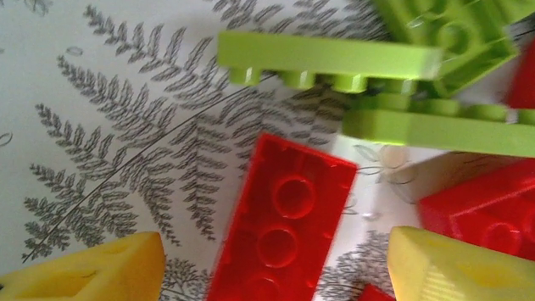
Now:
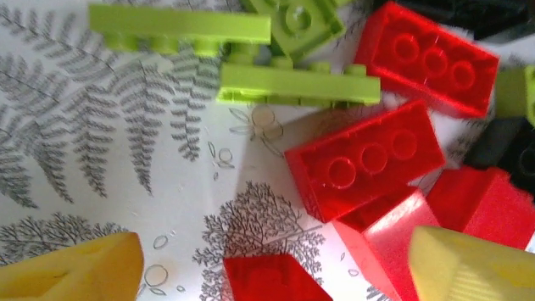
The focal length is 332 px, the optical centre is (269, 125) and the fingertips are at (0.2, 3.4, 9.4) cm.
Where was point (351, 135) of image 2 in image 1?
[517, 197]
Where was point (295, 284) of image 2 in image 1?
out of view
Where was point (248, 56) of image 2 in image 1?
[401, 97]
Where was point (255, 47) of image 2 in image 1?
[408, 83]
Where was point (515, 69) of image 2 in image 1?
out of view
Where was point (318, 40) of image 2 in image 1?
[473, 65]
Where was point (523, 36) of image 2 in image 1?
out of view
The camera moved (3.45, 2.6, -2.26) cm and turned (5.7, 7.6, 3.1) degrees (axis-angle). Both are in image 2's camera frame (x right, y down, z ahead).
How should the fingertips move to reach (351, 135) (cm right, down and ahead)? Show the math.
In image 1: (517, 197)
Lens distortion: small
Corrected for the turn = (517, 197) rotated by (-5.7, -7.6, -3.1) degrees = (463, 213)
Parallax in x = 463 - 351 = 112 px
Pixels from centre = 463 - 269 = 194 px
Depth = (focal length * move right - pixels from centre * move ahead) / parallax = (332 * 3.45 - 194 * (-2.26)) / 112 = (1145.4 - (-438.44)) / 112 = 1583.84 / 112 = 14.1 cm
Right of the camera = (x - centre x) * depth / focal length = (351 - 269) * 14.1 / 332 = 3.5 cm
Down from the camera = (y - centre y) * depth / focal length = (135 - 125) * 14.1 / 332 = 0.4 cm
From the fingertips = (right, down, depth) - fingertips = (3.5, 0.4, 14.1) - (0.2, 3.4, 9.4) = (3.3, -3.0, 4.7) cm
Between the fingers? no
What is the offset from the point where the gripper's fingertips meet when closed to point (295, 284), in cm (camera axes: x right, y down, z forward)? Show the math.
In image 1: out of view, so can't triangulate
Depth ≈ 11.9 cm
Right of the camera = (x - centre x) * depth / focal length = (295 - 269) * 11.9 / 332 = 0.9 cm
Down from the camera = (y - centre y) * depth / focal length = (284 - 125) * 11.9 / 332 = 5.7 cm
From the fingertips = (right, down, depth) - fingertips = (0.9, 5.7, 11.9) - (0.2, 3.4, 9.4) = (0.7, 2.3, 2.5) cm
Between the fingers? no
